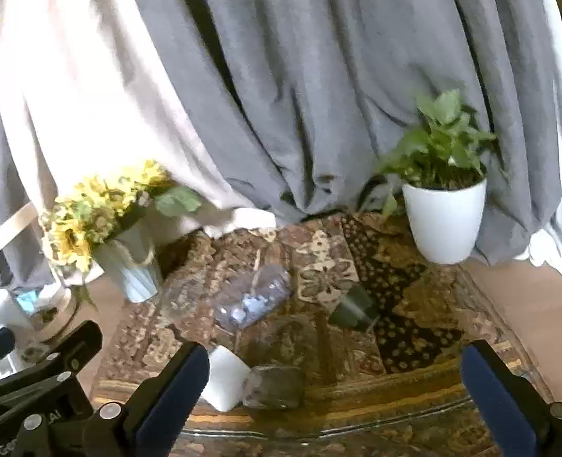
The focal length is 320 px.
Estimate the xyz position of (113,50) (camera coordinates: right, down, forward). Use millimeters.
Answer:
(-343, -347, 489)

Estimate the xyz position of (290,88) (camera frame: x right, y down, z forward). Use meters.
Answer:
(0.010, -0.246, 0.524)

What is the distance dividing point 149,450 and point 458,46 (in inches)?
20.54

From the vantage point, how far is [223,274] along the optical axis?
638 mm

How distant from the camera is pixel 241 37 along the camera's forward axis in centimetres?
45.9

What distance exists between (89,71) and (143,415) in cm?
69.0

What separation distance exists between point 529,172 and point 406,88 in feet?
0.808

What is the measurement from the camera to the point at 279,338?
0.450 metres

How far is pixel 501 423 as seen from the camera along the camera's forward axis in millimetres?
62

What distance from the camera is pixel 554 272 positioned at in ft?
1.263

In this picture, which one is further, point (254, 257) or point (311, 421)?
point (254, 257)

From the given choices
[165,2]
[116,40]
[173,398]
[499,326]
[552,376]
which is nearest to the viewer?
[173,398]

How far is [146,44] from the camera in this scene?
0.544m

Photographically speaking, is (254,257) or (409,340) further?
(254,257)

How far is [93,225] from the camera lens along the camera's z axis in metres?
0.483

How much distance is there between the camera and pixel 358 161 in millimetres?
531

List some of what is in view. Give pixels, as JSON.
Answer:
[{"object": "clear glass", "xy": [276, 387]}]

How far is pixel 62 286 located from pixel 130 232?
1.193ft
